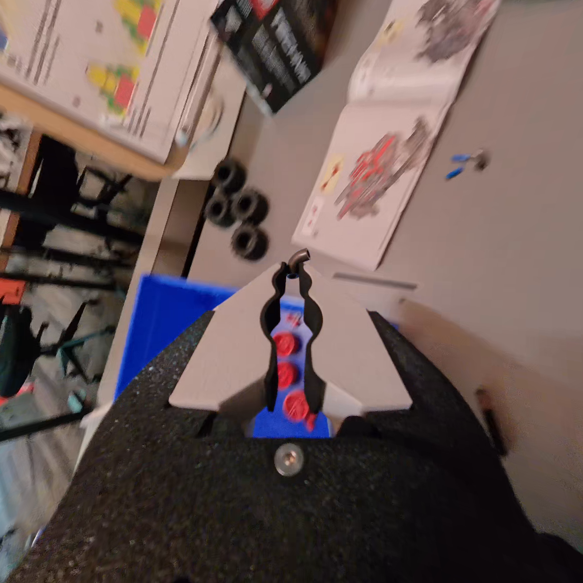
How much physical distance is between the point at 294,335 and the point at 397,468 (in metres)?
0.274

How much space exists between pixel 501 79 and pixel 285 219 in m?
0.277

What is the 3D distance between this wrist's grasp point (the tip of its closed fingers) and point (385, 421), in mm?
106

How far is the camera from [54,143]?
1.283 meters

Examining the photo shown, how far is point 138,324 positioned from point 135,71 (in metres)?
0.317

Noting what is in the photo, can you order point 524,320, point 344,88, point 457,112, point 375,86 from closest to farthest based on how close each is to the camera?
point 524,320, point 457,112, point 375,86, point 344,88

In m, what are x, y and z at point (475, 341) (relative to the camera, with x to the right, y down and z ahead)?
(0.179, 0.048, 0.239)

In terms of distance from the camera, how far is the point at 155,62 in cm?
31.3

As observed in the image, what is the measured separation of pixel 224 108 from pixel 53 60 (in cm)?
24.6

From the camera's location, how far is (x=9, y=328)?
5.083 ft

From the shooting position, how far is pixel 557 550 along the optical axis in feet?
0.632

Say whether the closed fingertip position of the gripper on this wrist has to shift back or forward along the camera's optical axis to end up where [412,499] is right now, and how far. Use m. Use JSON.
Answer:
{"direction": "back", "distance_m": 0.108}

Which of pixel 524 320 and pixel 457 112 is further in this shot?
pixel 457 112

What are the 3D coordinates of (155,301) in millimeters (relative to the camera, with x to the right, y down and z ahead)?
(-176, 12, 316)

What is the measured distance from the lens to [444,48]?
270mm

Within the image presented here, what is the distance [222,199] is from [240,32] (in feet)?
0.657

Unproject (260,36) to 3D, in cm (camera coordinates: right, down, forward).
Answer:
(-3.8, -32.0, 30.7)

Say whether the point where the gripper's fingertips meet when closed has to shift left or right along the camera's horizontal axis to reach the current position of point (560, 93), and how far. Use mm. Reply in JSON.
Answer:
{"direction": "right", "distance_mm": 253}

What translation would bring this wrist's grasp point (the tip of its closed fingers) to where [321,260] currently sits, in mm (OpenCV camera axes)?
(40, -27, 176)

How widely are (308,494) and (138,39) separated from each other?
47.3 centimetres

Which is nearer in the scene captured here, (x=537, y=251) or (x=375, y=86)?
(x=537, y=251)

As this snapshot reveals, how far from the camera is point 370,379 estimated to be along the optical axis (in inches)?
2.79

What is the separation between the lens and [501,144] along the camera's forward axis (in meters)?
0.248

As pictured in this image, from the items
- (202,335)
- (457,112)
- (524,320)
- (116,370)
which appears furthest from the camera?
(116,370)

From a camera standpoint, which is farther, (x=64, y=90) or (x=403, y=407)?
(x=64, y=90)

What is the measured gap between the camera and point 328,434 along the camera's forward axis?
282mm

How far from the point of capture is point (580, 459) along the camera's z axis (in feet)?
0.644
